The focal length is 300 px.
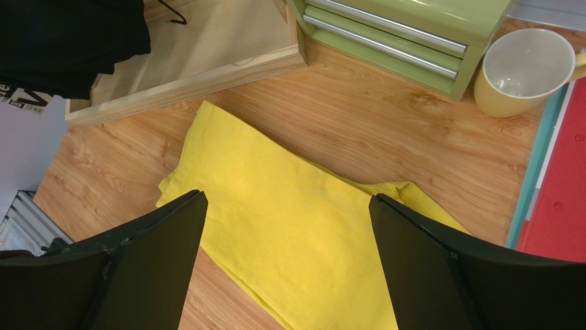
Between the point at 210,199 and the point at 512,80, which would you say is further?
the point at 210,199

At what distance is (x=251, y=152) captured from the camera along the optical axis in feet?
1.58

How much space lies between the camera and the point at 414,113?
447 mm

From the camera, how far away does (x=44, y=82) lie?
0.50 m

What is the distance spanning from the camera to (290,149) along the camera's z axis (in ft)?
1.67

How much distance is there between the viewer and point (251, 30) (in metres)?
0.58

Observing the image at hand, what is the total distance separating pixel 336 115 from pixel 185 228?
0.40 meters

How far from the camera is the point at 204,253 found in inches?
21.07

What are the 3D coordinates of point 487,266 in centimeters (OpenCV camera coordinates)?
(4.2, 2.2, 6.1)

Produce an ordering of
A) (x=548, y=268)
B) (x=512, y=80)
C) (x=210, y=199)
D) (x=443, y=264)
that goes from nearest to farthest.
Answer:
(x=548, y=268) < (x=443, y=264) < (x=512, y=80) < (x=210, y=199)

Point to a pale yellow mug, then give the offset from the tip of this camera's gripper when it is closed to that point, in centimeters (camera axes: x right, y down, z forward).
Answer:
[526,68], offset (28.5, -13.1, 20.1)

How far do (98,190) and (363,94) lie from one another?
60.9 centimetres

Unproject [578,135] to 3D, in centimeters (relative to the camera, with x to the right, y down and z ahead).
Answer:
(35.3, -3.5, 35.7)

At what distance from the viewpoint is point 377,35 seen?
407 mm

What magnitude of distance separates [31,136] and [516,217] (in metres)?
1.00

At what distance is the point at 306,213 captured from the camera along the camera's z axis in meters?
0.45

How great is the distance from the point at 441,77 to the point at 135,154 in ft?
1.98

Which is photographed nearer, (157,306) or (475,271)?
(475,271)
